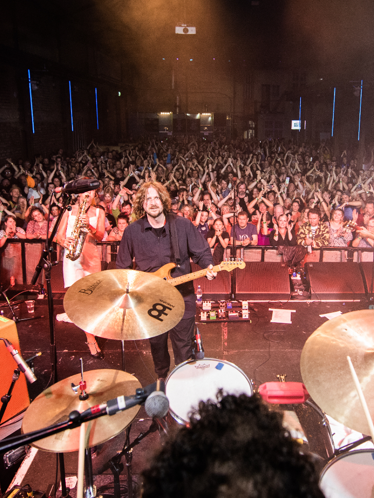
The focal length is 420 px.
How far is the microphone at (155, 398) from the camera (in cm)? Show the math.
Edges: (158, 378), (158, 417)
True span across the view ≈ 12.5 cm
Apparent span = 417 − 378 = 39 px
Depth = focal length × true span ÷ apparent span = 420 × 12.5 ÷ 39 = 134.6 cm
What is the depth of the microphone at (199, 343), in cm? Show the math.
Edges: (195, 327), (202, 359)
True span across the view ≈ 21.3 cm
Apparent span = √((202 − 195)² + (359 − 327)²) = 33 px
Depth = focal length × true span ÷ apparent span = 420 × 21.3 ÷ 33 = 271.1 cm
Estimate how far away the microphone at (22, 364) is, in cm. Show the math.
Edges: (3, 339), (34, 382)
True span across the view ≈ 24.3 cm
Apparent span = √((34 − 3)² + (382 − 339)²) = 53 px
Depth = focal length × true span ÷ apparent span = 420 × 24.3 ÷ 53 = 192.6 cm
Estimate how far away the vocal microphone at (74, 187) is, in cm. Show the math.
Edges: (54, 191), (99, 181)
True span across the view ≈ 34.4 cm
Apparent span = √((99 − 54)² + (191 − 181)²) = 46 px
Depth = focal length × true span ÷ apparent span = 420 × 34.4 ÷ 46 = 314.1 cm
